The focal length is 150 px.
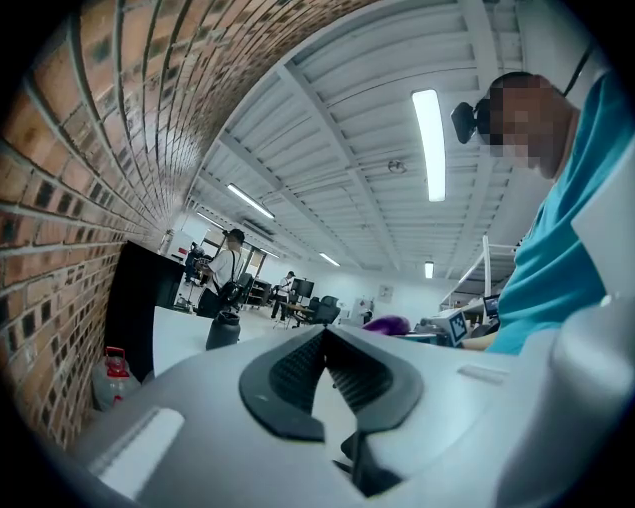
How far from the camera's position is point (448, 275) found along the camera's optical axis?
3727 mm

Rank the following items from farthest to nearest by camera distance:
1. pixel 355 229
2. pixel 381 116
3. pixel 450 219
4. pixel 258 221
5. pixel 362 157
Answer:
1. pixel 258 221
2. pixel 355 229
3. pixel 450 219
4. pixel 362 157
5. pixel 381 116

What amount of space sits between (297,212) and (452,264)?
4347 mm

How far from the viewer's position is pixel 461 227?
7.138ft

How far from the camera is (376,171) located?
6.230ft

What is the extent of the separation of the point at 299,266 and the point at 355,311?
2.329 meters

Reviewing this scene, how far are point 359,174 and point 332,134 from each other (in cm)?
68.9

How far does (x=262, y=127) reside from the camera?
1657 mm

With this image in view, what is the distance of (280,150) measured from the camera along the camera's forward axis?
6.560 feet

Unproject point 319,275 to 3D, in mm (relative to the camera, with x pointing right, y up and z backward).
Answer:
(68, -729, -5082)

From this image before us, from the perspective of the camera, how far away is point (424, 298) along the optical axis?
12.628 feet

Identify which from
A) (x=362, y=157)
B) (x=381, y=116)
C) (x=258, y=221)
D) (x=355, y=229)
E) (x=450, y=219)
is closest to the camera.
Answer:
(x=381, y=116)

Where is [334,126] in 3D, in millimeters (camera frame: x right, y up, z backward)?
(183, 1426, -1384)

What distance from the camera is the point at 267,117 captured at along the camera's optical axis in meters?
1.501

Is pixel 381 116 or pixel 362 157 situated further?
pixel 362 157

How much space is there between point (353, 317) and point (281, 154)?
173.21 inches

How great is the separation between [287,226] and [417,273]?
433.0 centimetres

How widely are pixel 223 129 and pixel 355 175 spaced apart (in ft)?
5.896

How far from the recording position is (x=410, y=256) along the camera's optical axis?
3.951 meters

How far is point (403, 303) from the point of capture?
4.008 m

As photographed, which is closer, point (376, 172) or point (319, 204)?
point (376, 172)

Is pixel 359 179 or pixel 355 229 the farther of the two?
pixel 355 229

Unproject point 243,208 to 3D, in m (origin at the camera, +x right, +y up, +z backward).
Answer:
(-2.140, 1.312, -4.036)
